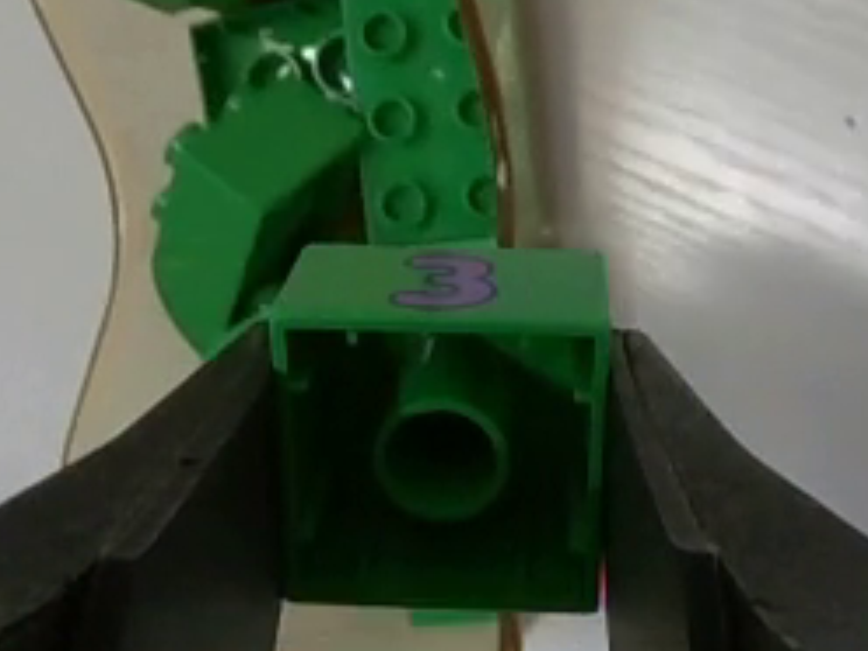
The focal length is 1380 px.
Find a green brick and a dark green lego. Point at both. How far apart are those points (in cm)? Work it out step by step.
Green brick: pixel (264, 173), depth ≈ 24.0 cm
Dark green lego: pixel (442, 369), depth ≈ 13.3 cm
Gap in the image plane ≈ 4.1 cm
Depth gap = 24.0 - 13.3 = 10.7 cm
Distance = √(gap in the image plane² + depth gap²) = √(4.1² + 10.7²) = 11.5 cm
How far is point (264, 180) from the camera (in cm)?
23.9
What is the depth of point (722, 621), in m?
0.073
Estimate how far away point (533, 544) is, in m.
0.140
